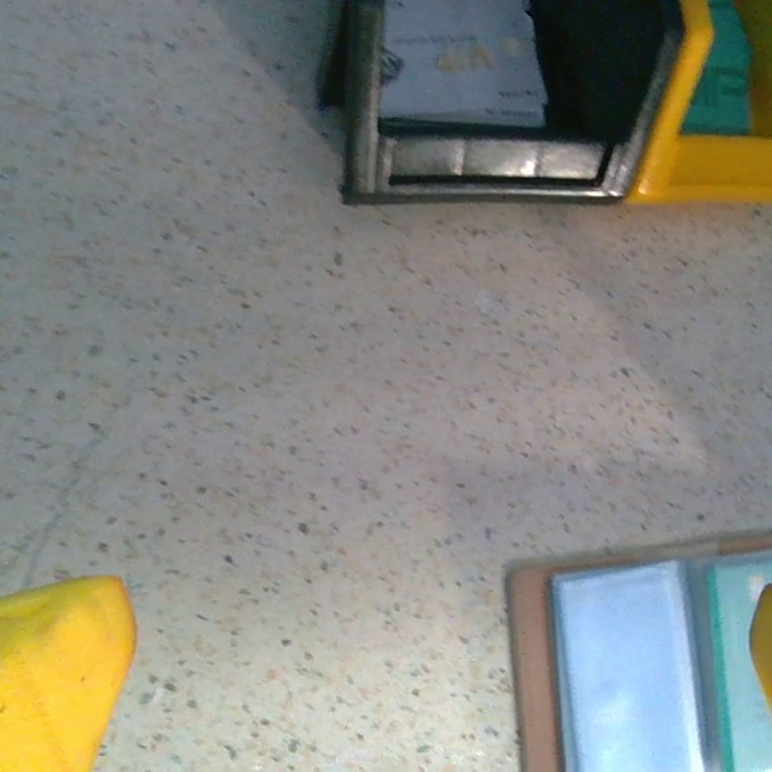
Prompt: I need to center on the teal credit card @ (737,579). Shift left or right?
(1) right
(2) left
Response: 1

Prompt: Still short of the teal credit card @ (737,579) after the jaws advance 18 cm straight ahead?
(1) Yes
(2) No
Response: 2

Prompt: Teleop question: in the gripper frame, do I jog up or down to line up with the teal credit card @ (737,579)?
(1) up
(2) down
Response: 2

